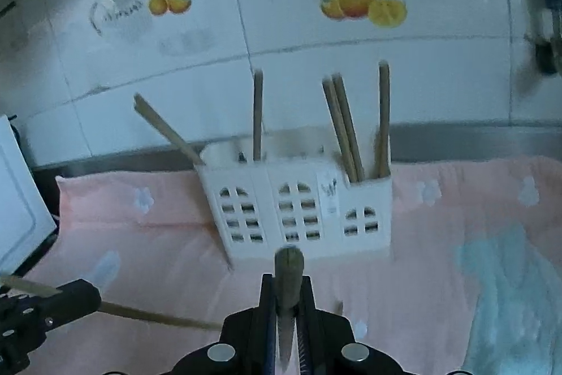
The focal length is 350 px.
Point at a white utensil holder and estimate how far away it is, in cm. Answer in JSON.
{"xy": [293, 198], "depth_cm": 33.9}
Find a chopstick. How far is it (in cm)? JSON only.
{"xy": [142, 106], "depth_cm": 28.7}
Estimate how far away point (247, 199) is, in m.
0.349
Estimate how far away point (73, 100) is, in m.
0.506
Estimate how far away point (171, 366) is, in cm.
30.2
